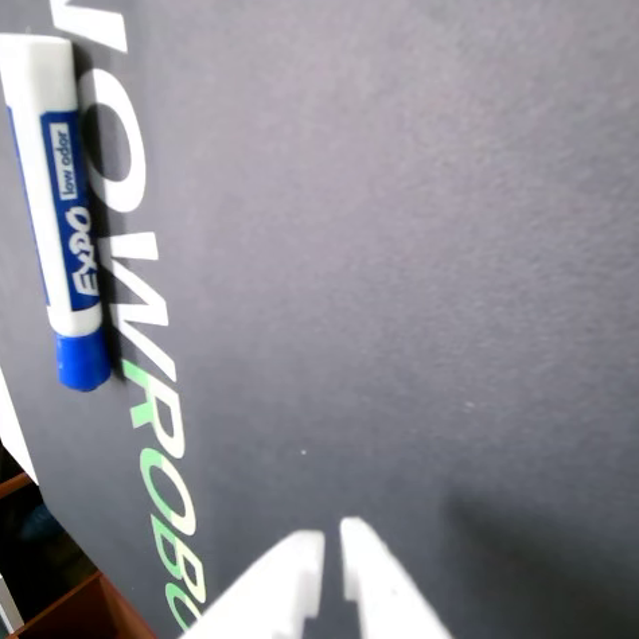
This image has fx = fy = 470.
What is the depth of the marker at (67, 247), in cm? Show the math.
Physical span ≈ 11.7 cm
Edge pixels: (31, 33), (91, 390)
Span in the image = √((91 − 31)² + (390 − 33)²) = 362 px
Depth = focal length × physical span ÷ span in the image = 470 × 11.7 ÷ 362 = 15.2 cm
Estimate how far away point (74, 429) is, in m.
0.251
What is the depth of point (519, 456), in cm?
8.1
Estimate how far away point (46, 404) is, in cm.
27.0
